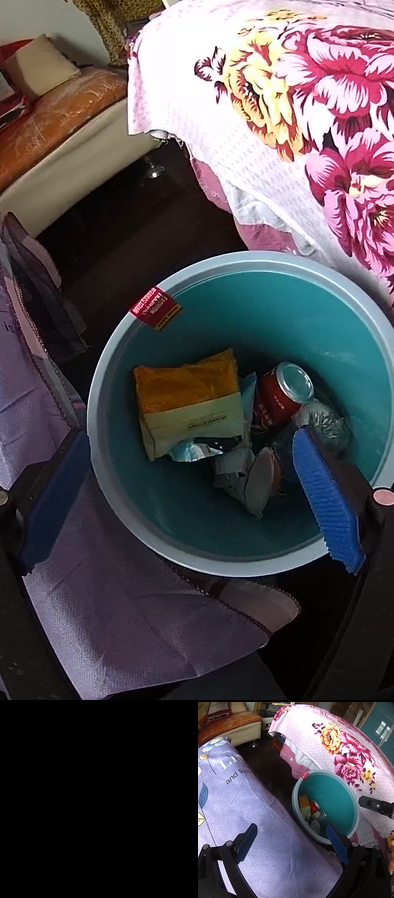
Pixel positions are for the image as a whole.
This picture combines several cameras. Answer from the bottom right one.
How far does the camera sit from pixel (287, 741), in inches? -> about 18.6 inches
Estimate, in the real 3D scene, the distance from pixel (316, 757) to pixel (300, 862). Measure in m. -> about 0.411 metres
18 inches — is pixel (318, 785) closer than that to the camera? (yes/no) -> yes
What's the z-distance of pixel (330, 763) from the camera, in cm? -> about 35.4 centimetres
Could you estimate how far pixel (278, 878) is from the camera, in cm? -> about 10.1 centimetres
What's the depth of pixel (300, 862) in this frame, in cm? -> about 12.0 centimetres
